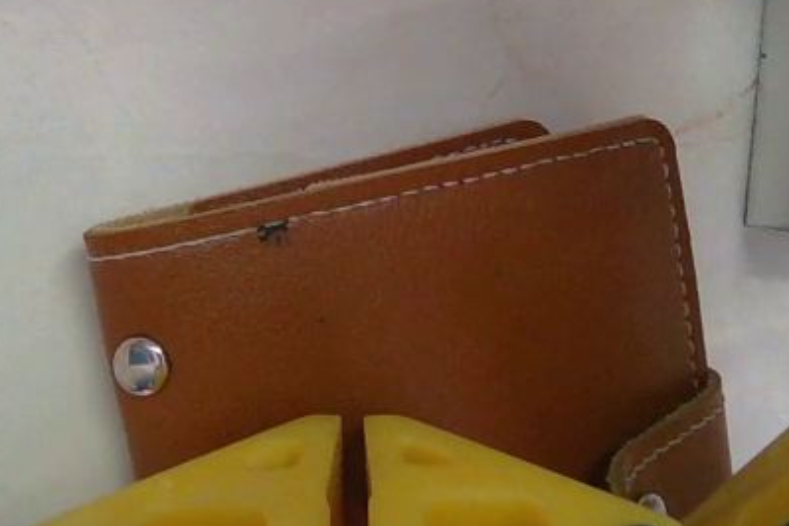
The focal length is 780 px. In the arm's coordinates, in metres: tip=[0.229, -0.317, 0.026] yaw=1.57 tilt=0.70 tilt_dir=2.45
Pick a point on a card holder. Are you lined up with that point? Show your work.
Card holder: pixel (457, 285)
Where the gripper would land if lowered vertically: (305, 428)
Offset right in the picture ≈ 0.013 m
Offset up in the picture ≈ 0.020 m
Picture right, in the arm's axes = (cos(yaw), sin(yaw)) = (cos(1.57), sin(1.57)) = (0.001, 1.000)
Picture up, in the arm's axes = (-sin(yaw), cos(yaw)) = (-1.000, 0.001)
Move = offset right * picture right + offset up * picture up = 0.013 * (0.001, 1.000) + 0.020 * (-1.000, 0.001) = (-0.020, 0.013) m
Goal = tip + move = (0.229, -0.317) + (-0.020, 0.013) = (0.209, -0.304) m
Length of the move = sqrt((-0.020)^2 + 0.013^2) = 0.024 m
Lined up (within 0.02 m)? 0.024 >= 0.02, so no
